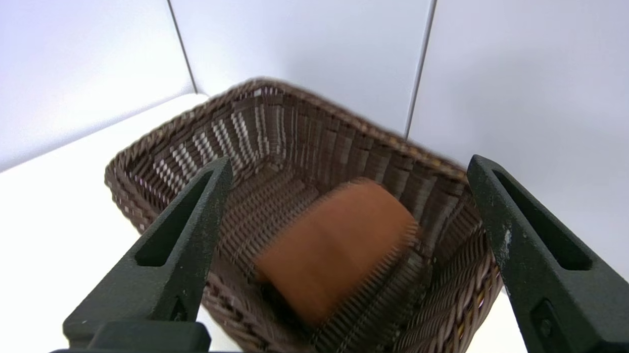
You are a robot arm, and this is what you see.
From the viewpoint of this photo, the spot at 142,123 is 0.505 metres away.
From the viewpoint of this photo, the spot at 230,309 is 0.189 metres away.
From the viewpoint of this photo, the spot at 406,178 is 0.285 metres away.
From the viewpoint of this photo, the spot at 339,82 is 0.310 metres away.
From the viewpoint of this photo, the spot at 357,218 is 0.262 metres away.
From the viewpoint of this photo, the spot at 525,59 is 0.190 metres away.
